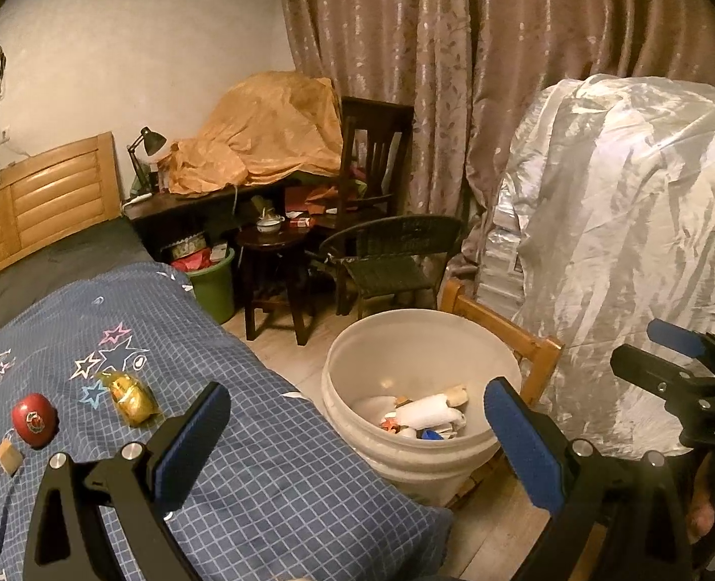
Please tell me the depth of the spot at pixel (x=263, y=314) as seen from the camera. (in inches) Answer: 56.1 inches
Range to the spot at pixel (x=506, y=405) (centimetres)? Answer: 8.7 centimetres
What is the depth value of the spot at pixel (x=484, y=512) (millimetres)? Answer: 575 millimetres
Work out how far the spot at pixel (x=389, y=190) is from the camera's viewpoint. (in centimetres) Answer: 139.8 centimetres
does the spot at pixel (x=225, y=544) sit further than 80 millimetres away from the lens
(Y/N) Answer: Y
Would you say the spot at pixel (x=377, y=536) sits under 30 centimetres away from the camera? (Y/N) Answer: Y
